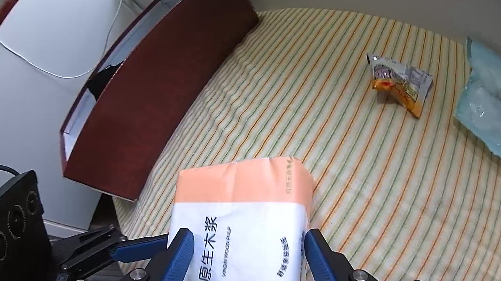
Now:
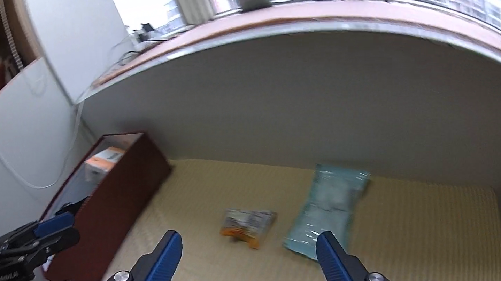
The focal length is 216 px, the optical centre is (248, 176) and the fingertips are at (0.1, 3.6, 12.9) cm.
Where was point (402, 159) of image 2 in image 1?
out of view
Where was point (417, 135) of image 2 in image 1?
out of view
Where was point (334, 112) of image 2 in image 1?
out of view
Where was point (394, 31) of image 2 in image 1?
out of view
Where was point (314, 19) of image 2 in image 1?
out of view
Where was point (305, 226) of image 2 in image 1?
[473, 105]
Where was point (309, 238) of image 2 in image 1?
[480, 122]
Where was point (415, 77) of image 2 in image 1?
out of view
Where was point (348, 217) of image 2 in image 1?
out of view
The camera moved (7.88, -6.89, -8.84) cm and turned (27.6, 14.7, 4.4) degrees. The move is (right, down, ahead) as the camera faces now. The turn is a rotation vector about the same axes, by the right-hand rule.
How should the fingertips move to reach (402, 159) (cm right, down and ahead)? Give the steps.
Same point in image 1: out of view, so can't triangulate
Estimated depth ≈ 21.7 cm
Right of the camera ≈ 19.0 cm
Down from the camera ≈ -2.0 cm
Offset = (right, down, depth) - fingertips = (19.0, -2.0, 21.7) - (0.1, 3.6, 12.9) = (18.9, -5.6, 8.8) cm
Would closing now pinch that exact spot? no
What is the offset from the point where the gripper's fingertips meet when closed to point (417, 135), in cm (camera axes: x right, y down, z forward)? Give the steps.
Same point in image 1: out of view, so can't triangulate
Estimated depth ≈ 18.4 cm
Right of the camera ≈ 18.9 cm
Down from the camera ≈ -4.6 cm
Offset = (right, down, depth) - fingertips = (18.9, -4.6, 18.4) - (0.1, 3.6, 12.9) = (18.8, -8.2, 5.5) cm
Would closing now pinch that exact spot? no
